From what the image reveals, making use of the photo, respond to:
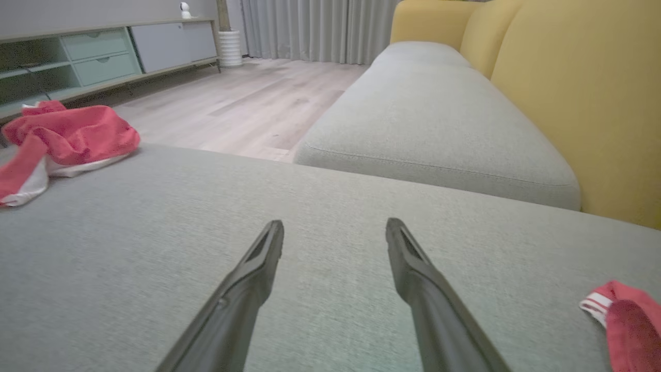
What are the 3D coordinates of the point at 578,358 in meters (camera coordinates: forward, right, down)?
(0.156, 0.161, 0.099)

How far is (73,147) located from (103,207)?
0.482 ft

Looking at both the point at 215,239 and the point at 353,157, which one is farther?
the point at 353,157

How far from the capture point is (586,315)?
7.11 inches

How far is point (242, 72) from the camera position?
2756 mm

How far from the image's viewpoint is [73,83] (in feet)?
5.09

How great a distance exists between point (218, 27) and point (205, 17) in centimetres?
39.6

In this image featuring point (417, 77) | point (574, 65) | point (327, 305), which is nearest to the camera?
point (327, 305)

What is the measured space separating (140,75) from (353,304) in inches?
99.38

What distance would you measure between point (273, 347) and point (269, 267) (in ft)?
0.33

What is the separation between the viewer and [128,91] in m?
2.12

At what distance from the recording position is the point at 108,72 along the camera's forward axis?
5.557ft

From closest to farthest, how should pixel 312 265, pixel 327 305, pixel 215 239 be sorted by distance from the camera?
1. pixel 327 305
2. pixel 312 265
3. pixel 215 239

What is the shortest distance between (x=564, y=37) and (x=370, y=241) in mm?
838

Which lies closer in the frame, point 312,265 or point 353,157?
point 312,265

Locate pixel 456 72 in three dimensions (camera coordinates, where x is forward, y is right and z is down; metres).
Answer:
(1.007, 0.503, -0.540)

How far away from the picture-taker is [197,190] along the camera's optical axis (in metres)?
0.30

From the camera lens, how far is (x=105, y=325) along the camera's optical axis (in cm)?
16.7

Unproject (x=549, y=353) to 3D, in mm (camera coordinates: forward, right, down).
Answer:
(158, 142, 95)

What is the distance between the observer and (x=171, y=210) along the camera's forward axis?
264mm

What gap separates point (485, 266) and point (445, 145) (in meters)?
0.33

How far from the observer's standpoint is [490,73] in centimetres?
127.2

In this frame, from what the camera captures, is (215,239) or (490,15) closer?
(215,239)
